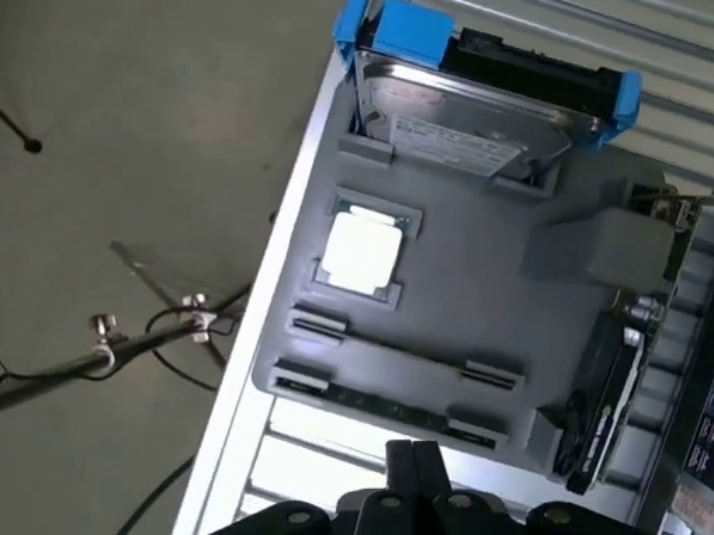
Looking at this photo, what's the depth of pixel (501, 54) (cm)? 20.0 centimeters from the camera.
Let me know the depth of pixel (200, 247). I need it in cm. Depth: 121.4 centimeters.
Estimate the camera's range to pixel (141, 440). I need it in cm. I'd say 121.7 centimeters.
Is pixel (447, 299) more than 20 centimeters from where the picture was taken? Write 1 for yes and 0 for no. 1
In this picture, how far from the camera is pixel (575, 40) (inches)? Estimated at 13.8 inches.
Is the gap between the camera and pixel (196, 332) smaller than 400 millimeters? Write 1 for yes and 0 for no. 0
